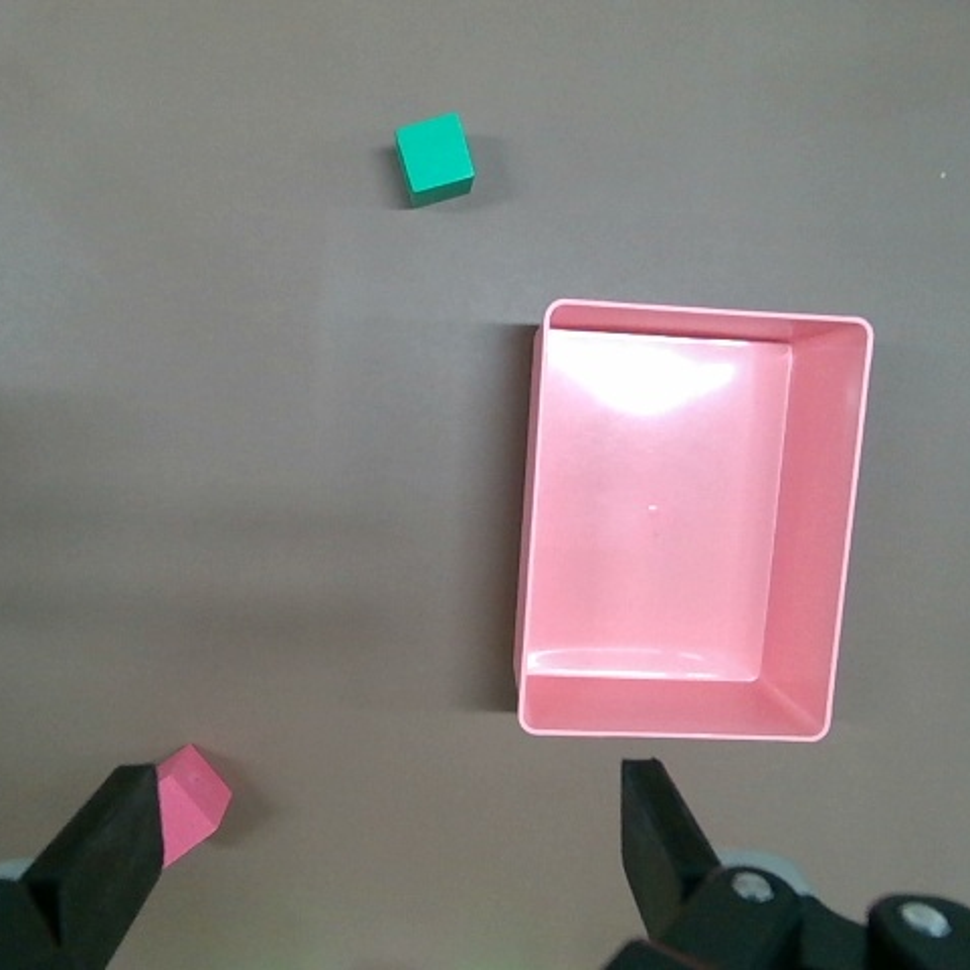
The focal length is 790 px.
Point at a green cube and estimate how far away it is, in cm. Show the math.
Location: (435, 162)
Endpoints: (424, 122), (446, 198)
Apparent size = sqrt((446 - 424)^2 + (198 - 122)^2) = 79 px
Actual size ≈ 5.6 cm
Depth = focal length * actual size / apparent size = 790 * 5.6 / 79 = 56.0 cm
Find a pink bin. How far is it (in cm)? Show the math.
Location: (696, 433)
Endpoints: (678, 735), (705, 310)
Apparent size = sqrt((705 - 678)^2 + (735 - 310)^2) = 426 px
Actual size ≈ 33.2 cm
Depth = focal length * actual size / apparent size = 790 * 33.2 / 426 = 61.6 cm
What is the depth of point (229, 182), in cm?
62.6
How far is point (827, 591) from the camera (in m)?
0.614
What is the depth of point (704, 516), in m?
0.675
